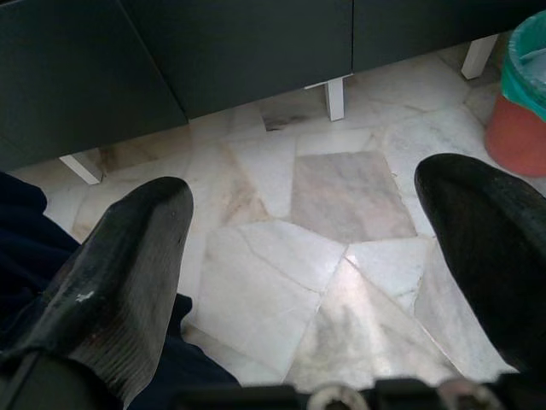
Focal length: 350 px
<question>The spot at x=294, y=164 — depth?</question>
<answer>About 35.4 inches.</answer>
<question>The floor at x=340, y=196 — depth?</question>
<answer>About 32.6 inches.</answer>
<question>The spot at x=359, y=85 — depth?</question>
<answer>About 38.9 inches.</answer>
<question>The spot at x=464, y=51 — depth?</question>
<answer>About 38.2 inches.</answer>
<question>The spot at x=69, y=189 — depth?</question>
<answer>About 39.5 inches.</answer>
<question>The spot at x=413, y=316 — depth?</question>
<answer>About 26.4 inches.</answer>
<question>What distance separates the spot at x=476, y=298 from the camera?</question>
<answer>Around 3.0 inches.</answer>
